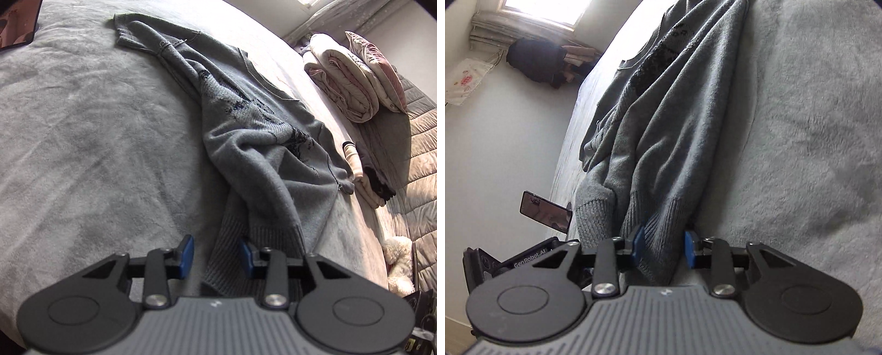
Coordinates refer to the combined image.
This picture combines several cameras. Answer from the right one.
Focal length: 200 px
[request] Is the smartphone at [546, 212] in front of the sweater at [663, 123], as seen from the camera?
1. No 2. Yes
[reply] 1
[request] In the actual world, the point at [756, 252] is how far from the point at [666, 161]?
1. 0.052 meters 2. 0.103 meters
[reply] 2
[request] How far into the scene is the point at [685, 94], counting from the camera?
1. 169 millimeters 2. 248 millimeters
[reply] 1
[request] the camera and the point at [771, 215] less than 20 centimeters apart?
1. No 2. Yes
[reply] 2
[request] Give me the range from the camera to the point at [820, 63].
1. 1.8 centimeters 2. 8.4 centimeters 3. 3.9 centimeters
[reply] 2
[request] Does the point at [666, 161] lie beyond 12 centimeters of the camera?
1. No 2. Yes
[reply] 2
